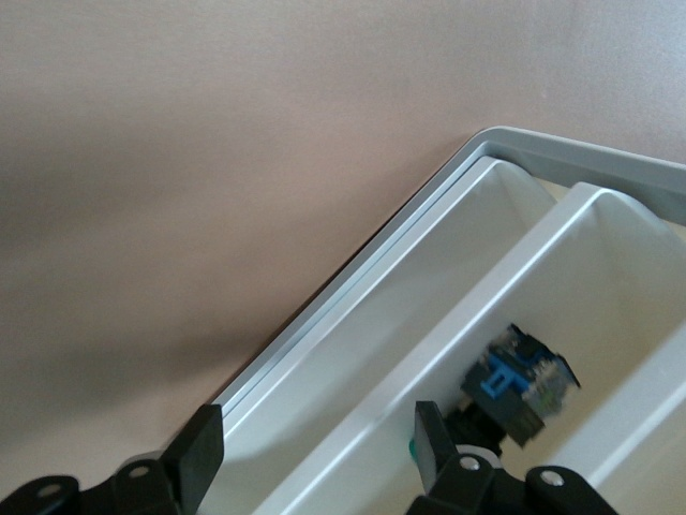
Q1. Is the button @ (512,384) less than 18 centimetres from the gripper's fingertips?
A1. yep

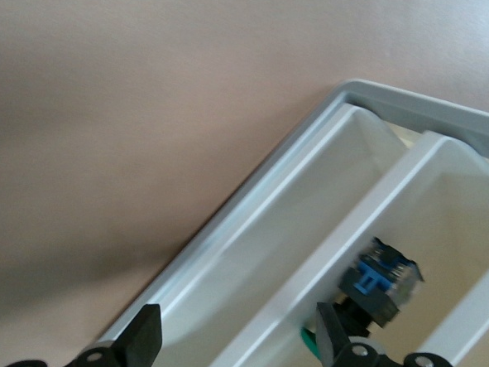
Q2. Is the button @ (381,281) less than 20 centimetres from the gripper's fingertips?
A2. yep

